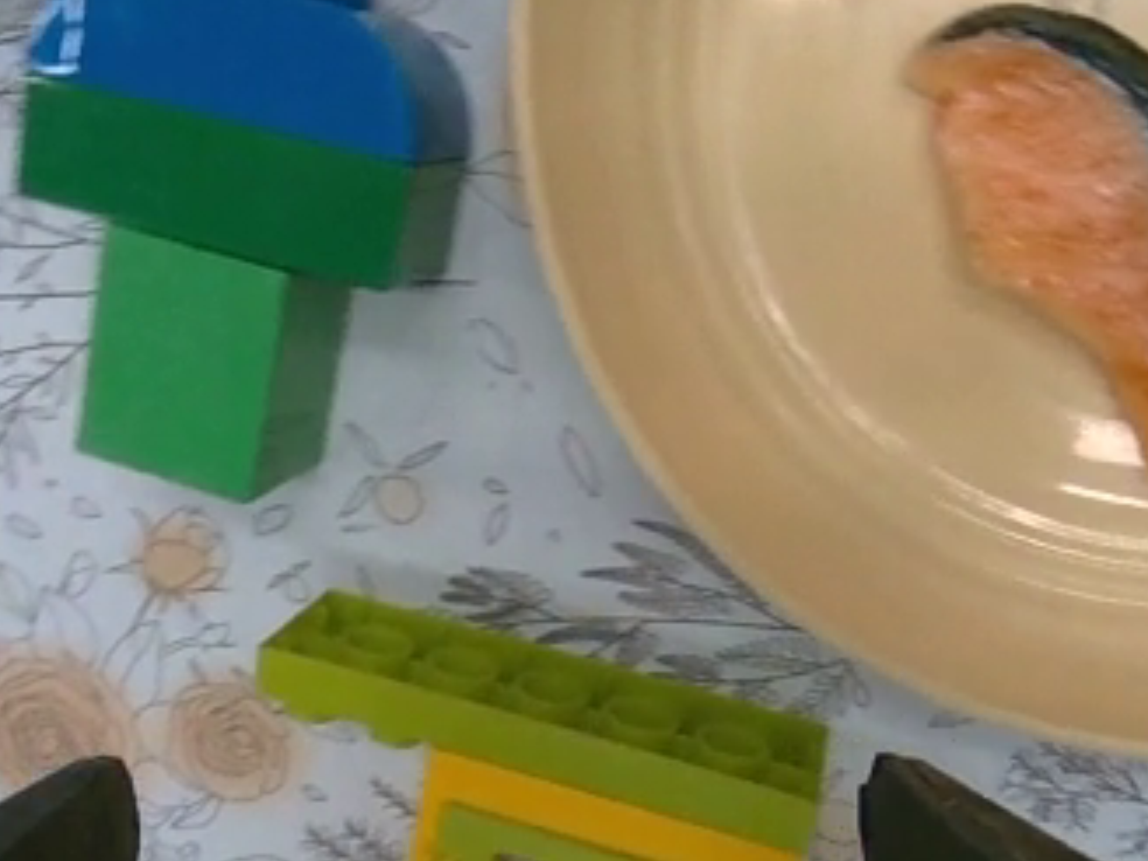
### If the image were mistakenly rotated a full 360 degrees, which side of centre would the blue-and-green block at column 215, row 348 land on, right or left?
left

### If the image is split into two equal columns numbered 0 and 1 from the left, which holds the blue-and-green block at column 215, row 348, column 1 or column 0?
column 0

